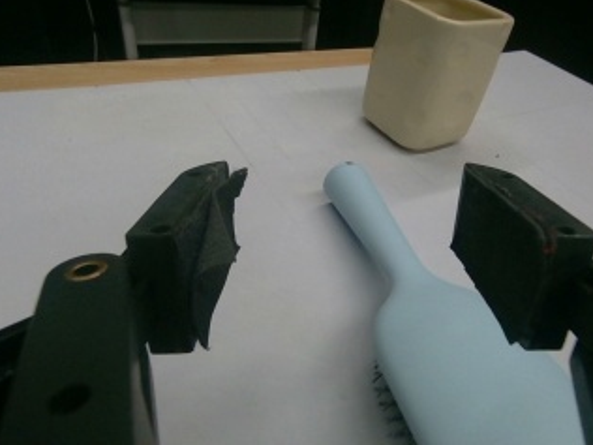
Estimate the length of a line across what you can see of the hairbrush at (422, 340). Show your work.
Actual span: about 6.2 cm
Edges: (376, 387), (471, 291)
Apparent span = sqrt((471 - 376)^2 + (387 - 291)^2) = 135 px
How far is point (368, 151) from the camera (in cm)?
34.1
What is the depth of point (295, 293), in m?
0.219
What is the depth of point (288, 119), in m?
0.361
